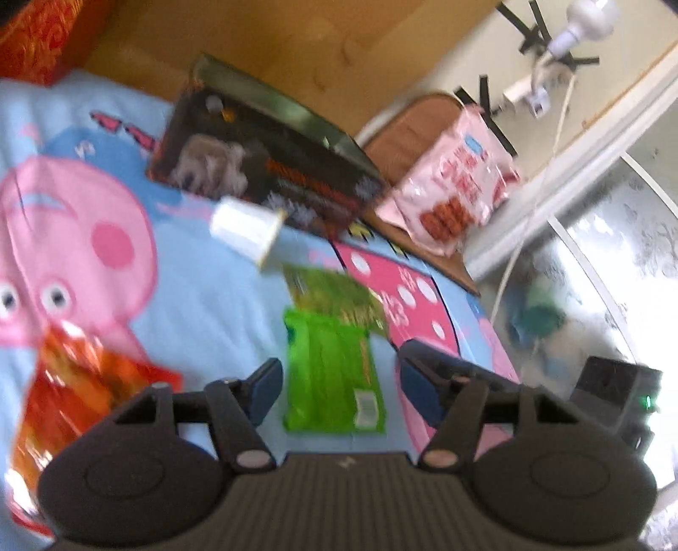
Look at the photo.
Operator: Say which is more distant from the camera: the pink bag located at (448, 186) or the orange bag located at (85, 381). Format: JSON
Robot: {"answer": "pink bag"}
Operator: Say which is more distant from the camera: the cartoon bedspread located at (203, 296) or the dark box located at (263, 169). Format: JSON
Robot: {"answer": "dark box"}
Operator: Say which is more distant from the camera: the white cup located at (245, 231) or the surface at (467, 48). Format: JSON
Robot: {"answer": "surface at (467, 48)"}
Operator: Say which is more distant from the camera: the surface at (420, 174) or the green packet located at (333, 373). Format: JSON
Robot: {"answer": "surface at (420, 174)"}
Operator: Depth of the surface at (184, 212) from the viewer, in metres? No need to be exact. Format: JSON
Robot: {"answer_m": 0.20}
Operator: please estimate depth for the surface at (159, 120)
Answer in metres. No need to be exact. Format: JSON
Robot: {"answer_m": 0.25}
